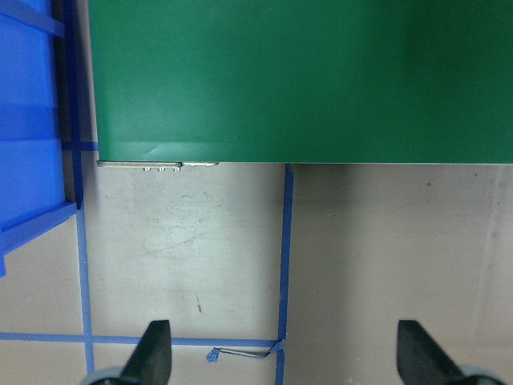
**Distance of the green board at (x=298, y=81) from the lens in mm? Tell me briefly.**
The z-distance from the camera to the green board at (x=298, y=81) is 336 mm.

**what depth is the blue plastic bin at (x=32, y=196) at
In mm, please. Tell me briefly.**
The blue plastic bin at (x=32, y=196) is at a depth of 359 mm.

